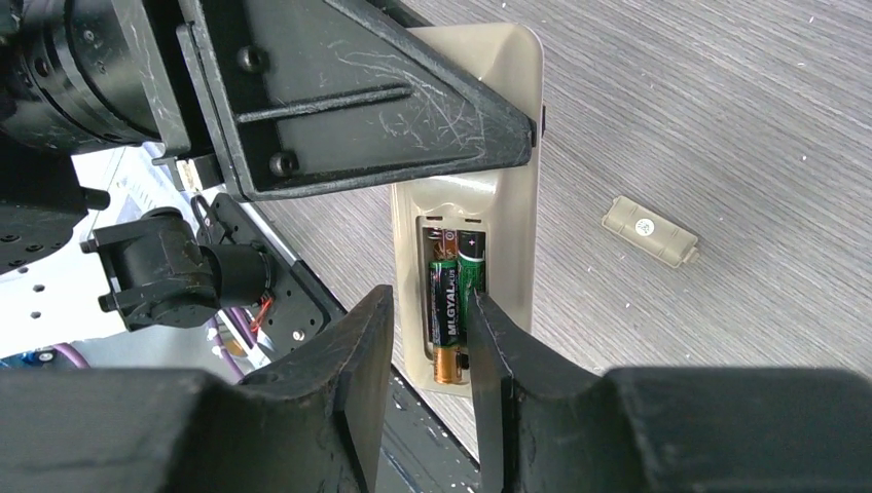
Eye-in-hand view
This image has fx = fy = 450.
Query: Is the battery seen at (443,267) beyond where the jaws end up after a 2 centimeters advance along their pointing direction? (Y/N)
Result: N
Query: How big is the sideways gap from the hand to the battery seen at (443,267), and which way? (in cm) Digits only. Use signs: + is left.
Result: -0.5
